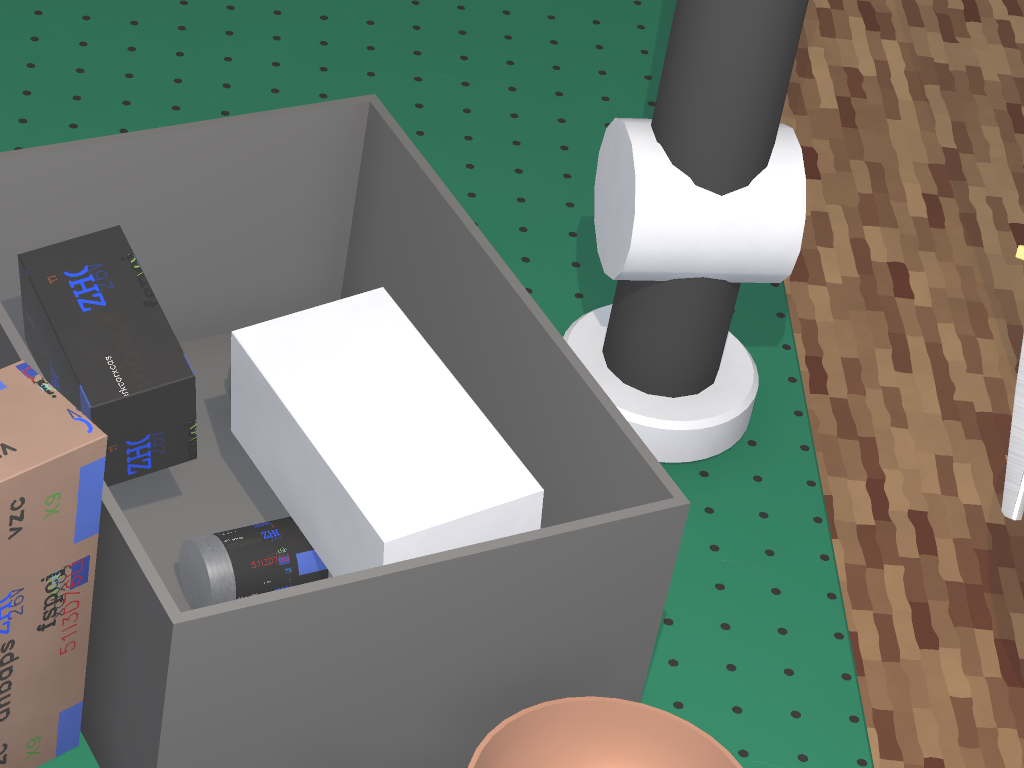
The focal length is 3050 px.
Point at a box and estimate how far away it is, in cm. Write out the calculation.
Location: (372, 437)
Edge pixels: (281, 502), (456, 380)
Size in the image = √((456 - 281)² + (502 - 380)²) = 213 px
Actual size ≈ 12.5 cm
Depth = focal length · actual size / size in the image = 3050 · 12.5 / 213 = 179.0 cm
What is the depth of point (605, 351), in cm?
194.4
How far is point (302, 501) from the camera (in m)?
1.736
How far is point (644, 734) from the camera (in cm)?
167.2
